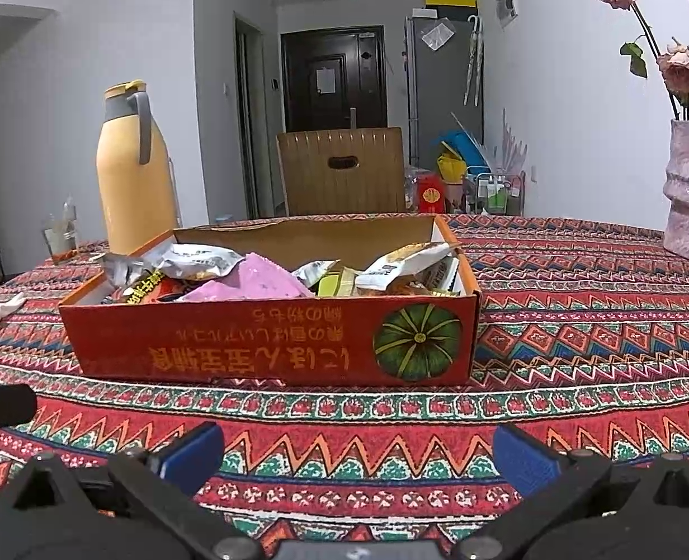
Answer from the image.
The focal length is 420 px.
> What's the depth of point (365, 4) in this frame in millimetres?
about 4113mm
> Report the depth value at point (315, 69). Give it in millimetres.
about 4532mm
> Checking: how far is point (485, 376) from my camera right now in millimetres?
about 289mm
